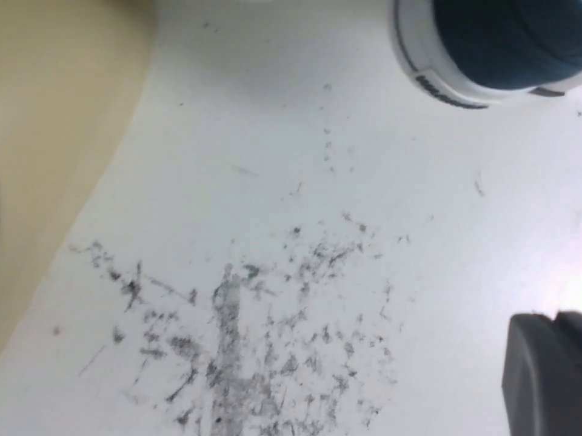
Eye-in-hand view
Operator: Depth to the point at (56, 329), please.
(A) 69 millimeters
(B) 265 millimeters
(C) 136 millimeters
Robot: B
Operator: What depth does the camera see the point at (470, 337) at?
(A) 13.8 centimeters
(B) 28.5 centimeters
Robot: B
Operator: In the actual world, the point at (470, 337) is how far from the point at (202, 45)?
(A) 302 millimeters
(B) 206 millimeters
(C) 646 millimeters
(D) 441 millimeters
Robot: B
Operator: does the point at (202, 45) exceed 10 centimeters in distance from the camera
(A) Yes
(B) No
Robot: A
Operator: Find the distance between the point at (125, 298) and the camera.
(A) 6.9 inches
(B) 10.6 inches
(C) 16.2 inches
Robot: B
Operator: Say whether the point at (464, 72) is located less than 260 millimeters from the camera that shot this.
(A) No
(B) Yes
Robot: B
